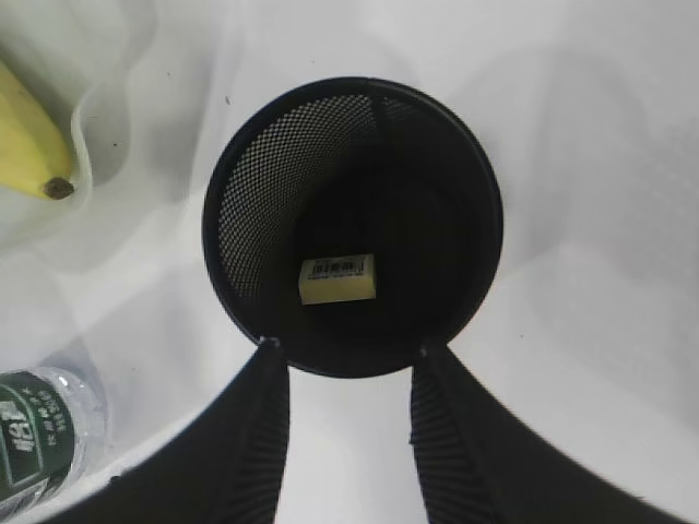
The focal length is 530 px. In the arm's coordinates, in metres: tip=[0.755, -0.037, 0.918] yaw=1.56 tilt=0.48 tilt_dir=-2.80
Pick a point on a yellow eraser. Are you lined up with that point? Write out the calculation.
Yellow eraser: at (339, 278)
Spot straight below the gripper: (389, 302)
Gap right in the picture ≈ -0.019 m
Gap up in the picture ≈ 0.012 m
Picture right, in the arm's axes = (cos(yaw), sin(yaw)) = (cos(1.56), sin(1.56)) = (0.011, 1.000)
Picture up, in the arm's axes = (-sin(yaw), cos(yaw)) = (-1.000, 0.011)
Move = gap right × picture right + gap up × picture up = -0.019 × (0.011, 1.000) + 0.012 × (-1.000, 0.011) = (-0.012, -0.019) m
Goal = tip + move = (0.755, -0.037) + (-0.012, -0.019) = (0.743, -0.056) m
Distance to move = √((-0.012)² + (-0.019)²) = 0.022 m
Lined up (within 0.02 m)? 0.022 ≥ 0.02, so no
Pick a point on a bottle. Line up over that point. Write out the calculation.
Bottle: at (38, 438)
Spot straight below the gripper: (389, 302)
Gap right in the picture ≈ -0.134 m
Gap up in the picture ≈ -0.049 m
Picture right, in the arm's axes = (cos(yaw), sin(yaw)) = (cos(1.56), sin(1.56)) = (0.011, 1.000)
Picture up, in the arm's axes = (-sin(yaw), cos(yaw)) = (-1.000, 0.011)
Move = gap right × picture right + gap up × picture up = -0.134 × (0.011, 1.000) + (-0.049) × (-1.000, 0.011) = (0.048, -0.135) m
Goal = tip + move = (0.755, -0.037) + (0.048, -0.135) = (0.803, -0.172) m
Distance to move = √(0.048² + (-0.135)²) = 0.143 m
Lined up to begin with (within 0.02 m)? 0.143 ≥ 0.02, so no
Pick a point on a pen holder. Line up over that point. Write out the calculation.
Pen holder: at (236, 180)
Spot straight below the gripper: (389, 302)
Gap right in the picture ≈ -0.037 m
Gap up in the picture ≈ 0.045 m
Picture right, in the arm's axes = (cos(yaw), sin(yaw)) = (cos(1.56), sin(1.56)) = (0.011, 1.000)
Picture up, in the arm's axes = (-sin(yaw), cos(yaw)) = (-1.000, 0.011)
Move = gap right × picture right + gap up × picture up = -0.037 × (0.011, 1.000) + 0.045 × (-1.000, 0.011) = (-0.045, -0.037) m
Goal = tip + move = (0.755, -0.037) + (-0.045, -0.037) = (0.710, -0.074) m
Distance to move = √((-0.045)² + (-0.037)²) = 0.058 m
Lined up to begin with (within 0.02 m)? 0.058 ≥ 0.02, so no
